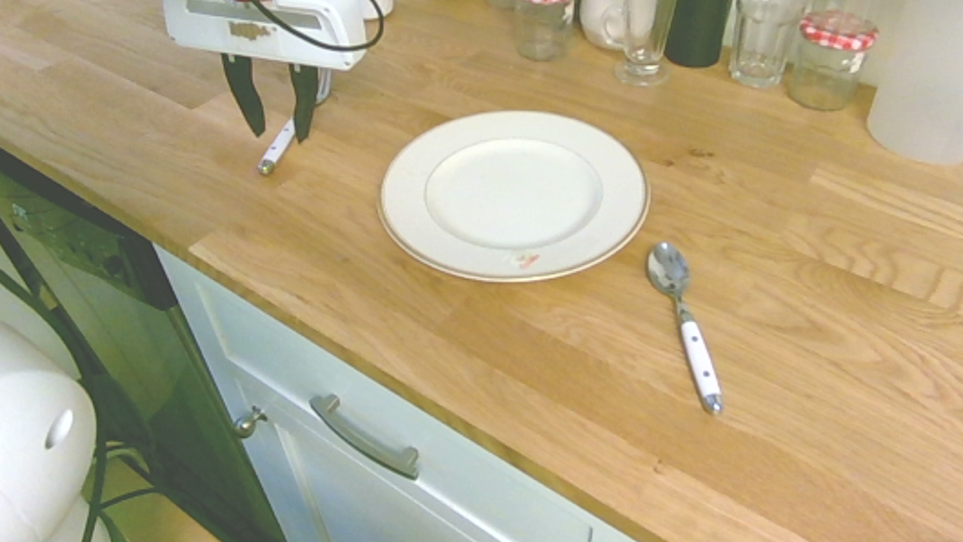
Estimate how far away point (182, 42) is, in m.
0.71
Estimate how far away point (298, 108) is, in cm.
73.0
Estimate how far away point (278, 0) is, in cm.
64.5
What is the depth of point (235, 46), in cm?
69.8
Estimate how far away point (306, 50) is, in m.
0.68
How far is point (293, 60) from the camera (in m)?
0.69
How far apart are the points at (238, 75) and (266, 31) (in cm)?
7.2
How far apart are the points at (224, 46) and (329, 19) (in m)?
0.13
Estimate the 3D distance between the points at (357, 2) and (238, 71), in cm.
15.0
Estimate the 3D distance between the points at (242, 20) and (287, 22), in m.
0.05
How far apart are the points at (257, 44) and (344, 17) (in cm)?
10.1
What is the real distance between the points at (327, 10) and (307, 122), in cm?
14.2
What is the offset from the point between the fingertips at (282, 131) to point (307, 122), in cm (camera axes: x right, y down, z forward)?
3.6, -0.7, -2.9
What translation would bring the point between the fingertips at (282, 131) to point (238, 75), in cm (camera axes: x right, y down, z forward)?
-3.0, -5.4, -4.2
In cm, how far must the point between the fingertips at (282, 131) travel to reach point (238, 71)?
7.8
